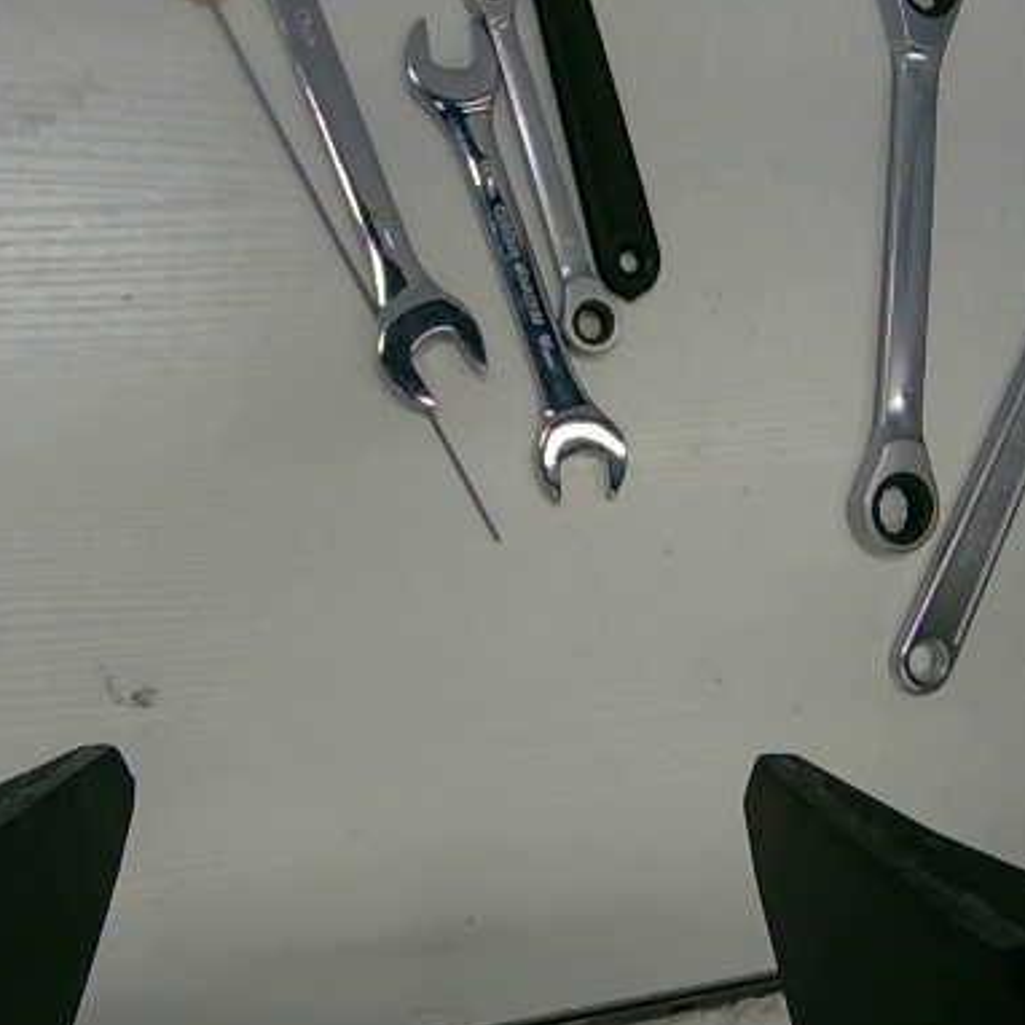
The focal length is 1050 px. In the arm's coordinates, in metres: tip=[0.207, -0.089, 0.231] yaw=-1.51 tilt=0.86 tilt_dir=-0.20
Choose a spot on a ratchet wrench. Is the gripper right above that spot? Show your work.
Ratchet wrench: pixel (894, 495)
Where the gripper would land: (276, 665)
Error right in the picture ≈ 0.241 m
Error up in the picture ≈ 0.063 m
Picture right, in the arm's axes = (cos(yaw), sin(yaw)) = (cos(-1.51), sin(-1.51)) = (0.061, -0.998)
Picture up, in the arm's axes = (-sin(yaw), cos(yaw)) = (0.998, 0.061)
Move = error right × picture right + error up × picture up = 0.241 × (0.061, -0.998) + 0.063 × (0.998, 0.061) = (0.078, -0.237) m
Goal = tip + move = (0.207, -0.089) + (0.078, -0.237) = (0.285, -0.326) m
Length of the move = √(0.078² + (-0.237)²) = 0.250 m
Lined up (within 0.02 m)? 0.250 ≥ 0.02, so no
